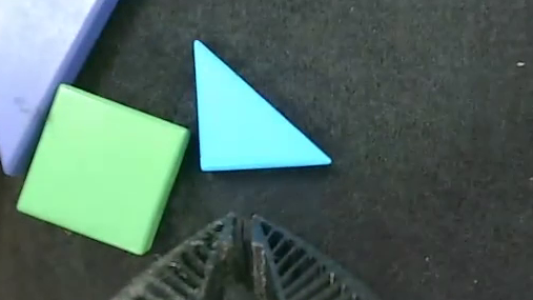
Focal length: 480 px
Could a parallel gripper set to 0.017 metres close around the green square? Nope.
Work out how far the dark blue triangle seen at (37,22) is from the camera's viewpoint. Use m. ~0.129 metres.
Please compute the straight-line distance between the green square seen at (104,170) and the dark blue triangle seen at (37,22). Use m. ~0.043 metres.
